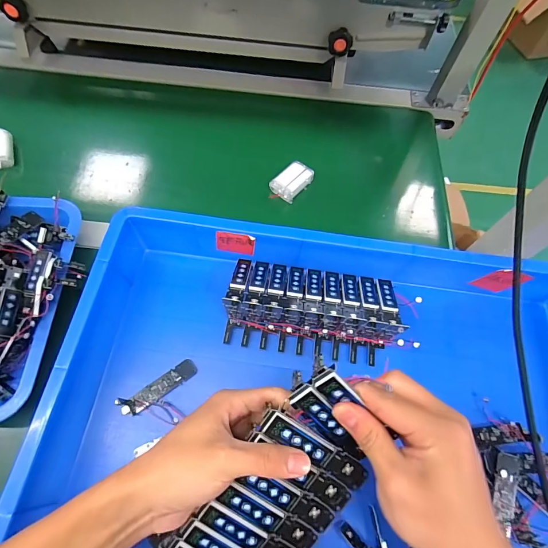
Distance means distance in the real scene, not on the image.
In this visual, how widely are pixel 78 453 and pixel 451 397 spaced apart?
39.7 centimetres

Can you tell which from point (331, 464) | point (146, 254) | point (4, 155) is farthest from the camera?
point (4, 155)

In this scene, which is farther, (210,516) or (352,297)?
(352,297)

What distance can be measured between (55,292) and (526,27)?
8.719ft

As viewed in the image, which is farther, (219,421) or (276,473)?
(219,421)

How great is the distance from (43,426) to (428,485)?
0.30 metres

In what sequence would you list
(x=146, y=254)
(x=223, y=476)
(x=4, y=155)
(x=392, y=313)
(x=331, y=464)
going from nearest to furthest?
(x=223, y=476) → (x=331, y=464) → (x=392, y=313) → (x=146, y=254) → (x=4, y=155)

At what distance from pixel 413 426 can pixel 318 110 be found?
26.56 inches

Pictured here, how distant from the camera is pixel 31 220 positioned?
1.391 ft

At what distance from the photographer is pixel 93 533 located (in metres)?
0.22

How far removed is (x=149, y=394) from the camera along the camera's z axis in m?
0.37

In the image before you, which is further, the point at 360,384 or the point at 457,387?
the point at 457,387

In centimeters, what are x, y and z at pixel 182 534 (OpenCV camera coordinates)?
(-6.7, 19.0, 25.2)

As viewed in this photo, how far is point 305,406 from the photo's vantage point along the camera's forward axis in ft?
0.81

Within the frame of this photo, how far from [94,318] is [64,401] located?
0.08 meters

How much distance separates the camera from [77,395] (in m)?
0.33

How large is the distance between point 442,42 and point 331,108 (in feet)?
0.73

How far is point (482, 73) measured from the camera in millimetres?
567

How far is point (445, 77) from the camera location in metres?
0.56

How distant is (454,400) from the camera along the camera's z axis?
386mm

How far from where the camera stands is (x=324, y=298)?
14.59 inches

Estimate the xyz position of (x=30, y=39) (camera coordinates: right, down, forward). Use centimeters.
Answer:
(-41.8, -40.3, 59.2)

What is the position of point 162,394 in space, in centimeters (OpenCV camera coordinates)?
(-12.0, 12.9, 37.0)
